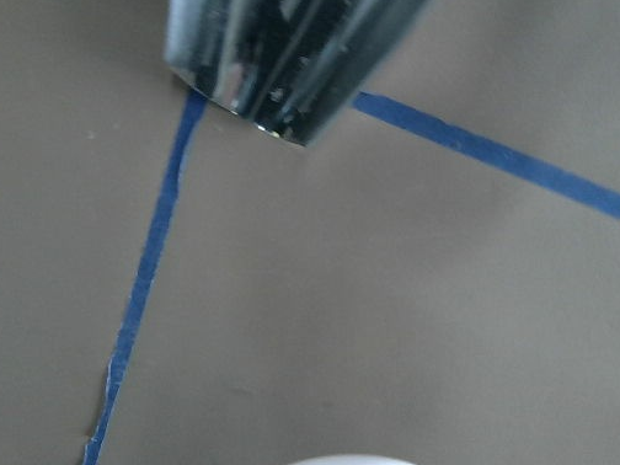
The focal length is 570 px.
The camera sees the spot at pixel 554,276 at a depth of 0.25m.
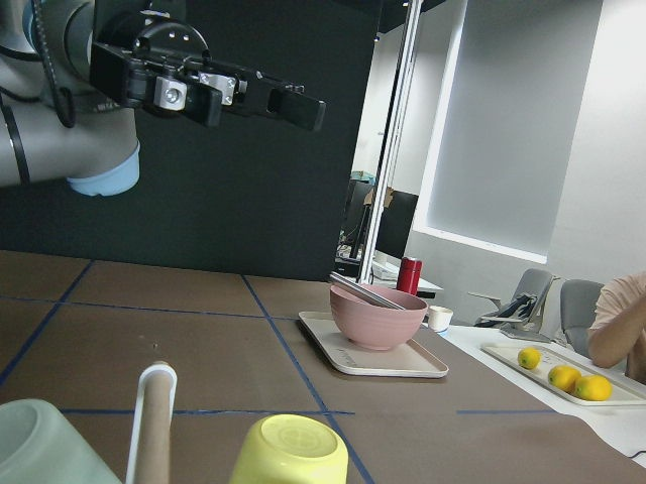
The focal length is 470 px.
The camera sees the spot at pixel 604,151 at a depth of 2.77m.
